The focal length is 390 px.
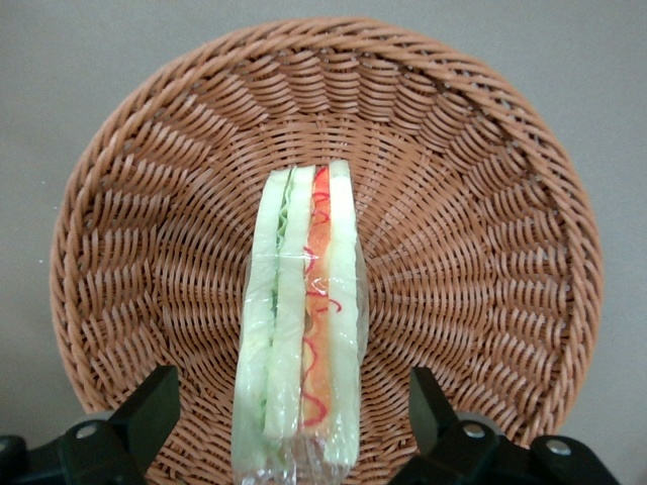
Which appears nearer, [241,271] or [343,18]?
[343,18]

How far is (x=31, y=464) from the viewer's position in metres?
0.099

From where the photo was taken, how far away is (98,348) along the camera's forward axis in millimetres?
227

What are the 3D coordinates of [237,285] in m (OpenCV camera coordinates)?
(-0.057, 0.024, 0.251)

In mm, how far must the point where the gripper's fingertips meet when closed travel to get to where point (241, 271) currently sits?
102

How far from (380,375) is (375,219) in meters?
0.103

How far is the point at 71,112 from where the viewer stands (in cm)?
24.6

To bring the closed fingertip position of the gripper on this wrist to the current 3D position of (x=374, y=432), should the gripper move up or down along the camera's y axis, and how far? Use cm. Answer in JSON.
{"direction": "down", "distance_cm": 7.2}

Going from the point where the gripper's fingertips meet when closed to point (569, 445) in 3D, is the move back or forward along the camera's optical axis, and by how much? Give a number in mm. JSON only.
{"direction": "back", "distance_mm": 69}

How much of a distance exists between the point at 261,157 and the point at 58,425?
0.807 feet

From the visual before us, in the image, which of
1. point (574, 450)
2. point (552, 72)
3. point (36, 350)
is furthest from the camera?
point (36, 350)

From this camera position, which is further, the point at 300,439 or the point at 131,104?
the point at 131,104

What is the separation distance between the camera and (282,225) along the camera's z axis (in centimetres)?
18.1

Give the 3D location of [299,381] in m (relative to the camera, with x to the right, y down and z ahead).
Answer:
(-0.010, 0.051, 0.148)

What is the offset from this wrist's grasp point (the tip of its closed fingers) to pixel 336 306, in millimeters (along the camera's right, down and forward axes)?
(16, -28, 0)

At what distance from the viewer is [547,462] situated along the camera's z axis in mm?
91

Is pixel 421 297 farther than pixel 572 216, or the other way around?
pixel 421 297

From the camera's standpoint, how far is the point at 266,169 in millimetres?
239

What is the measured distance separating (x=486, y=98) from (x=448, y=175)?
5.7cm

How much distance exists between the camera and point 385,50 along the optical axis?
18.6 cm

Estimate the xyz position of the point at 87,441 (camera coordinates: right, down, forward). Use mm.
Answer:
(-62, 50, 101)

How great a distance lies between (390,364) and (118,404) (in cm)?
16.7

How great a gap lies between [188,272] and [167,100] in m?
0.106

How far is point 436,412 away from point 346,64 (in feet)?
0.543

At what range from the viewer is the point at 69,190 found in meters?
0.201

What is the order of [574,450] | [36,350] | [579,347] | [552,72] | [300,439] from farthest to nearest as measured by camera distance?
[36,350], [552,72], [579,347], [300,439], [574,450]

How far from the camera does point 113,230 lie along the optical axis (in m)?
0.221
